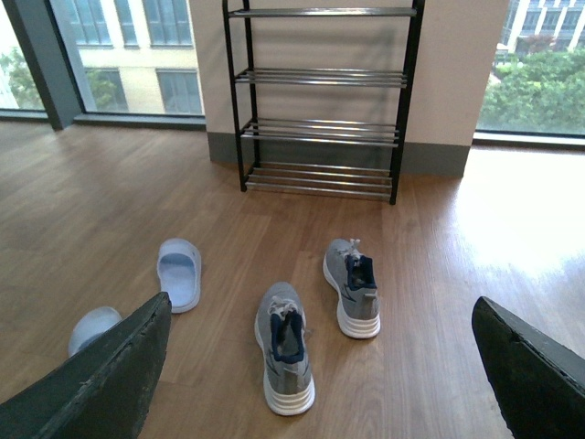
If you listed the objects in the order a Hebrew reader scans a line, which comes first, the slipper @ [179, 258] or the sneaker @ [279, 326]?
the sneaker
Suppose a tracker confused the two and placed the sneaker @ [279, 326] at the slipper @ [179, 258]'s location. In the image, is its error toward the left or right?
left
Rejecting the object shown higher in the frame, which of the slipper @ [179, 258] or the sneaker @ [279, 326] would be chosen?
the sneaker
